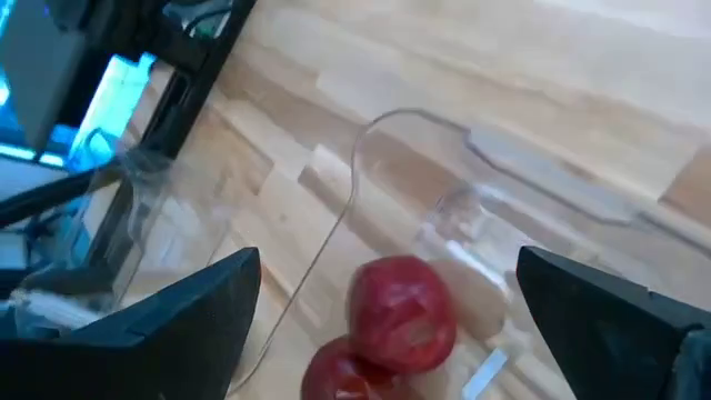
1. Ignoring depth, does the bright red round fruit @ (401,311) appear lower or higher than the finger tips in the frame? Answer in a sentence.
The bright red round fruit @ (401,311) is lower in the frame.
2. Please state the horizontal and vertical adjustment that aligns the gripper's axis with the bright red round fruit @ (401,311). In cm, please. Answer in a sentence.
Move the gripper 1.0 centimetres to the right and 6.3 centimetres down.
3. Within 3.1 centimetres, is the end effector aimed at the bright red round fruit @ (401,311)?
Nope
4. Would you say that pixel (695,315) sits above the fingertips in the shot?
Nope.
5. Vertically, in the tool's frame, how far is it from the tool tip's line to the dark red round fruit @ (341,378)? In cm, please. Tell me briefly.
Offset is 11.7 centimetres down.
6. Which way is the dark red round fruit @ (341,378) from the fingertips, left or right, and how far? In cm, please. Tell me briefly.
2.3 centimetres to the left, approximately.
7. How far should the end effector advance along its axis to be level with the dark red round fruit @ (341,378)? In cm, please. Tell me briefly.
The dark red round fruit @ (341,378) is 6.7 centimetres ahead.
